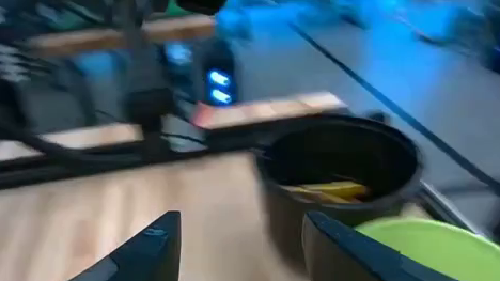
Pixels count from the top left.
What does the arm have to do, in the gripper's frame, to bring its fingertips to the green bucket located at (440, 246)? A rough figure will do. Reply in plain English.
To bring the fingertips to the green bucket located at (440, 246), the gripper must move 19 cm right, 12 cm down and 17 cm forward.
